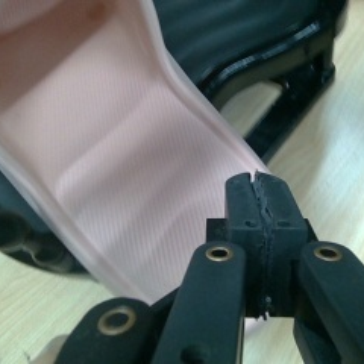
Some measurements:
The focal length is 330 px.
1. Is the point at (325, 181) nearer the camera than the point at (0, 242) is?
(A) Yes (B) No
B
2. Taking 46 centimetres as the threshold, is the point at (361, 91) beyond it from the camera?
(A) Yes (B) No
B
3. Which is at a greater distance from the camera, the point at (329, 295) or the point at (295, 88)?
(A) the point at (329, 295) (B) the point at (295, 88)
B
